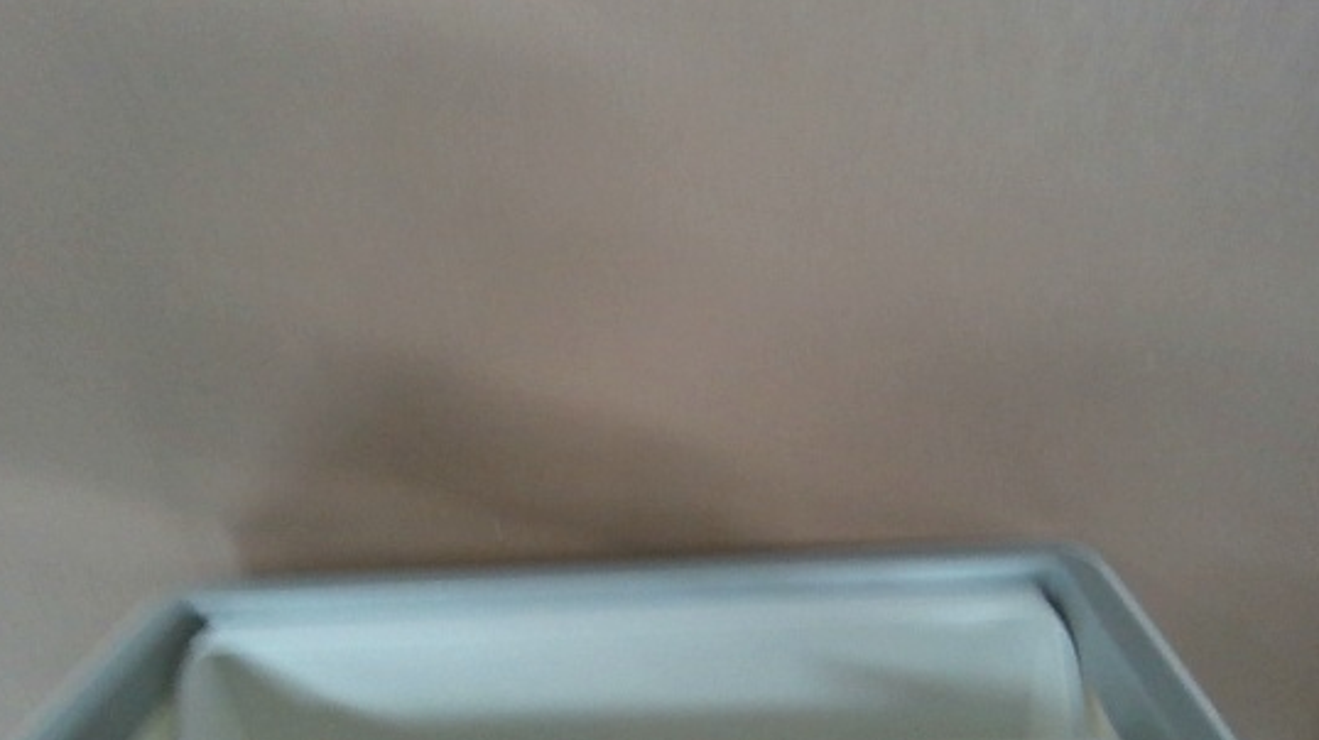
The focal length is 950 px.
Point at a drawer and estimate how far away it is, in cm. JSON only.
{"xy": [623, 699], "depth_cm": 29.6}
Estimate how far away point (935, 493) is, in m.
0.280
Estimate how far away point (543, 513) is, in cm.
29.0
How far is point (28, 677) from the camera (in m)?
0.333
